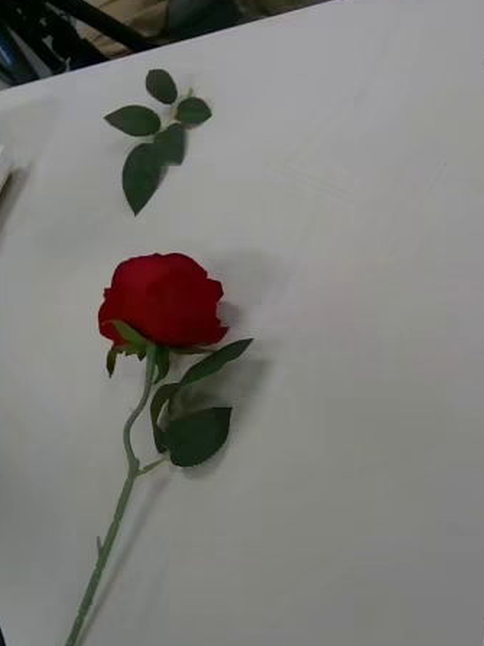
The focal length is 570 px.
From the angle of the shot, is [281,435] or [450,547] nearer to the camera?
[450,547]

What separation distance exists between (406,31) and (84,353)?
367 millimetres

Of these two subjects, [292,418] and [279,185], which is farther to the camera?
[279,185]

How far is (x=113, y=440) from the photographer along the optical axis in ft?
1.42

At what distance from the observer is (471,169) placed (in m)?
0.35

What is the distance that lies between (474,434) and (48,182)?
0.58 metres

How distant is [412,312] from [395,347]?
23 mm

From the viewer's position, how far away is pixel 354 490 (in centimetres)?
30.7

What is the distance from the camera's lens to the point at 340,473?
1.037 ft

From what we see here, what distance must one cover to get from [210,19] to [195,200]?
1.28m

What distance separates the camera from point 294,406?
13.89 inches

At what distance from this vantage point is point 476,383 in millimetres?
296

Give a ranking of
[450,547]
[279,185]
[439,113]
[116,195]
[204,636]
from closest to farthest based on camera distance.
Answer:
[450,547], [204,636], [439,113], [279,185], [116,195]

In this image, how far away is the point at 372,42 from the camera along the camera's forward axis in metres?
0.46

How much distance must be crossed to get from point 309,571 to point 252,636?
0.161 feet

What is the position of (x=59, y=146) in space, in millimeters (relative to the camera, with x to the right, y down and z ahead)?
(-226, -219, 712)

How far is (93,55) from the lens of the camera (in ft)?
3.92

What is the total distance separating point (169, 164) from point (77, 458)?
0.29m

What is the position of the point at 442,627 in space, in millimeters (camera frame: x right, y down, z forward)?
(93, 141, 254)

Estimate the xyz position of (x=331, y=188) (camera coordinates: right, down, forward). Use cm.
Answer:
(6.4, -9.6, 41.6)

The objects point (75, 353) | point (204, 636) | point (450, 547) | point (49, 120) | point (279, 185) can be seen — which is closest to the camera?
point (450, 547)

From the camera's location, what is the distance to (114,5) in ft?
4.89

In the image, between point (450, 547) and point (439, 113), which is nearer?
point (450, 547)
